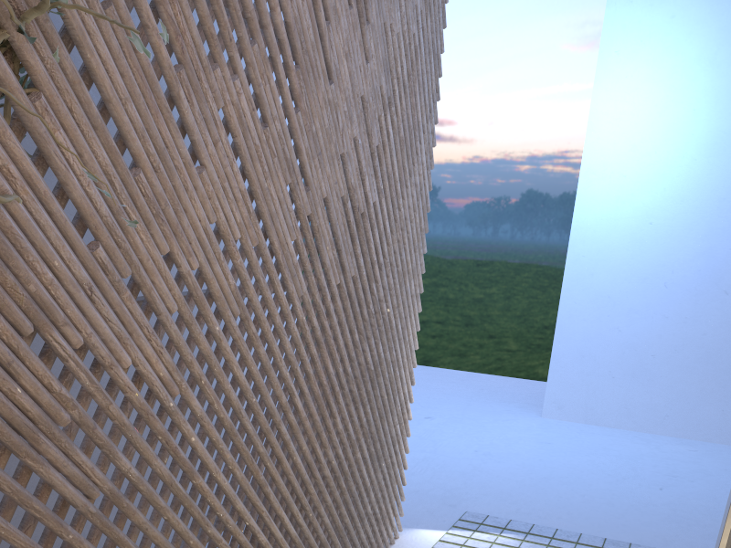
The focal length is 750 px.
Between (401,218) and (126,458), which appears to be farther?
(401,218)

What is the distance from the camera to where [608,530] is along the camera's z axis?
527 centimetres

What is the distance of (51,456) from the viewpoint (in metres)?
1.58

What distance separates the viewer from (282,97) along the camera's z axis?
275cm

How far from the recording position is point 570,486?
20.7 ft

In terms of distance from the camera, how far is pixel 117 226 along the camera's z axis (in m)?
1.83

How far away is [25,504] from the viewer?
1.49m

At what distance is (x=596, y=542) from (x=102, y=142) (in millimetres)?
4338

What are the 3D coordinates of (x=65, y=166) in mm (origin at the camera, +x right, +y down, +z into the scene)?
(-592, -192, 1670)

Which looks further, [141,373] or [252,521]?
[252,521]

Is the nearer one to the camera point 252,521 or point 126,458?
point 126,458

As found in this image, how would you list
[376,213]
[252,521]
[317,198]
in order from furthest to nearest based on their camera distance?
[376,213] > [317,198] > [252,521]

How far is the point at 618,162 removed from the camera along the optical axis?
8.73 m

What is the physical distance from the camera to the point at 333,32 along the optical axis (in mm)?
3136

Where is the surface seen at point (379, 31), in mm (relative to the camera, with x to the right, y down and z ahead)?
(58, -916, 3658)

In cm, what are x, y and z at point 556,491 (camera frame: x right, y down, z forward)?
(160, 173, 613)

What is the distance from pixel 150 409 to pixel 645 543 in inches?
168

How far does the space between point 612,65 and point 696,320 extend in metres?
2.65

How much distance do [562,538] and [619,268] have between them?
430 centimetres

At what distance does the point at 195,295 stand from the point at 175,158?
1.10ft

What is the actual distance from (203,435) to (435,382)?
875 cm

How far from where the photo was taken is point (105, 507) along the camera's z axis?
185cm

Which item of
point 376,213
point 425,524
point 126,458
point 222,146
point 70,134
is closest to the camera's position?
point 70,134
